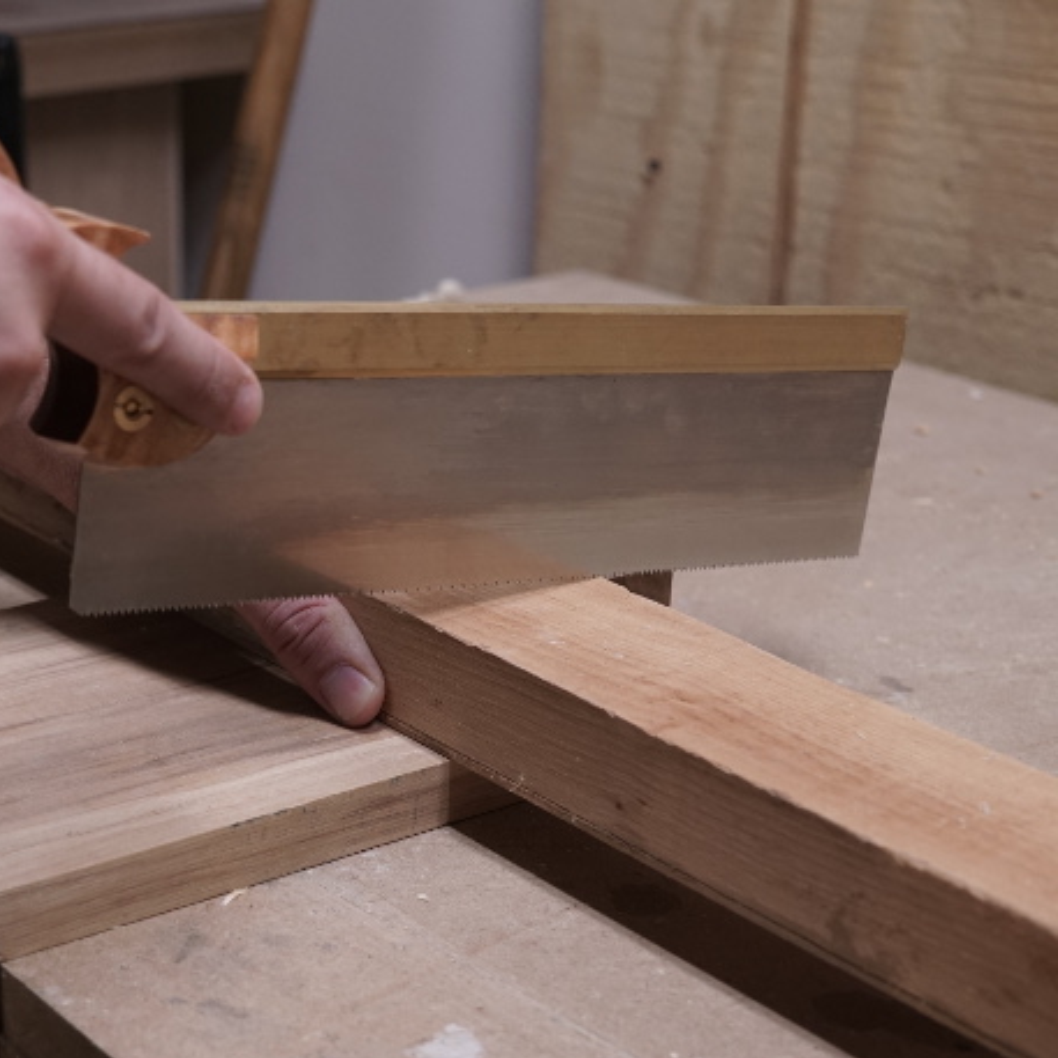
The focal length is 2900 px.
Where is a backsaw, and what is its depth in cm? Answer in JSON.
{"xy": [482, 450], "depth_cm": 88.4}
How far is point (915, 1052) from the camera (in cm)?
76.7
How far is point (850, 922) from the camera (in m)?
0.762
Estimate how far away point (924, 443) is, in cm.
120.3
